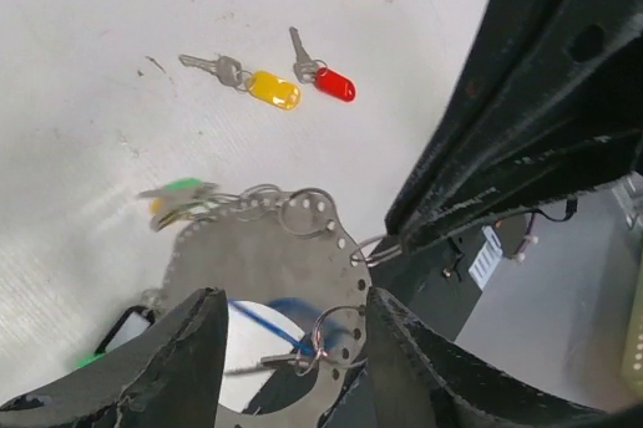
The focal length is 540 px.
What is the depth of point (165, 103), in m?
0.365
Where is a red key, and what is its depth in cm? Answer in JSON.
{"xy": [334, 85], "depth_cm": 45.3}
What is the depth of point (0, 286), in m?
0.292
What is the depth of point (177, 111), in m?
0.369
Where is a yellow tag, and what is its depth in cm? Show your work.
Position in the image: (272, 90)
Opposite edges: (249, 79), (298, 101)
Span in the image = √((298 − 249)² + (101 − 79)²) = 54 px
Real span ≈ 4.3 cm
Distance = focal length × real span ÷ span in the image = 540 × 4.3 ÷ 54 = 43.0 cm
